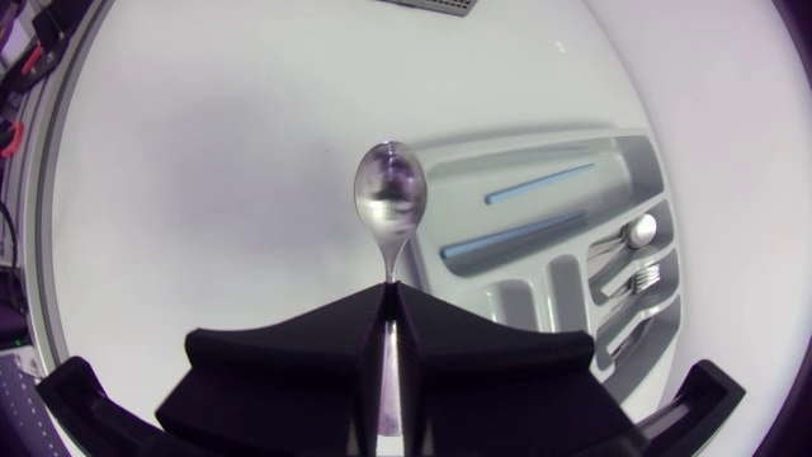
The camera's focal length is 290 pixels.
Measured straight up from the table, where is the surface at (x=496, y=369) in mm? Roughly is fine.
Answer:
It's 150 mm up.
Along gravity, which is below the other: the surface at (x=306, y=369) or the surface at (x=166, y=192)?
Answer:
It's the surface at (x=166, y=192).
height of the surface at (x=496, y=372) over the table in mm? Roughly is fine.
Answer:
Its height is 149 mm.
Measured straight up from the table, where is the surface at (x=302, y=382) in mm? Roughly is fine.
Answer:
Its height is 139 mm.
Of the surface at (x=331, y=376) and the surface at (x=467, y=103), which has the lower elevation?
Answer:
The surface at (x=467, y=103) is lower.
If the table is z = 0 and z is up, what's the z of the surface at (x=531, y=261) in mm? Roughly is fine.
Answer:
Its height is 42 mm.
